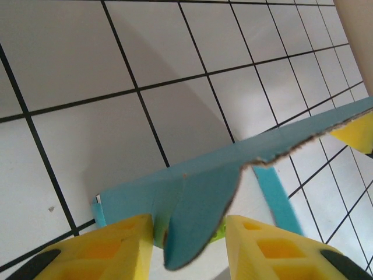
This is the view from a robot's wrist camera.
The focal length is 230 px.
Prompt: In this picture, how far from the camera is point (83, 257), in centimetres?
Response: 6.2 cm.

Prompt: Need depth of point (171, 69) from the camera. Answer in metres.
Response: 0.264 m.

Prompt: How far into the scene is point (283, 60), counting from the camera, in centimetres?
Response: 39.4 cm.

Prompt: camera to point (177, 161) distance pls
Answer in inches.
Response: 9.7 in.

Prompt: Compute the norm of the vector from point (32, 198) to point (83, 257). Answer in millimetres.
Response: 143 mm.

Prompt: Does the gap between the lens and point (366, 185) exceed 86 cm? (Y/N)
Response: N.

